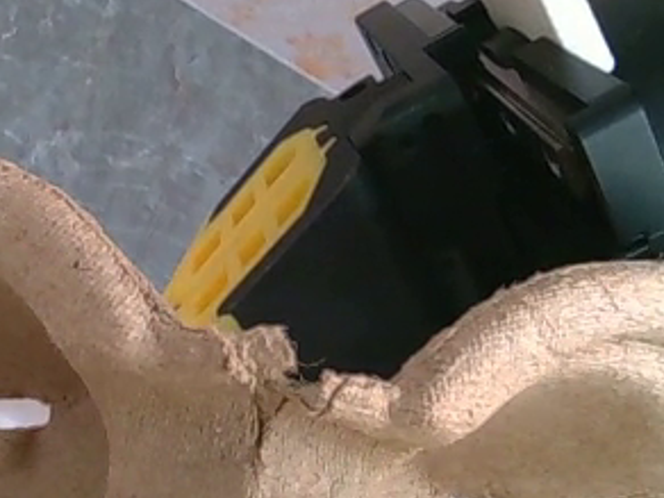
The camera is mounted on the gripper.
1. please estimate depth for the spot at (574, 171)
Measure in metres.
0.138 metres
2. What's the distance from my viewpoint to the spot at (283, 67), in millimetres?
643 millimetres
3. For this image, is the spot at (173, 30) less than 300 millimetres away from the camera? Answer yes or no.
No
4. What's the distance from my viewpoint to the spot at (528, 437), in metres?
0.100 metres
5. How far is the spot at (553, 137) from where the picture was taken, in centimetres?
13.8 centimetres
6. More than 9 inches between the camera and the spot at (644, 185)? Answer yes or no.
No
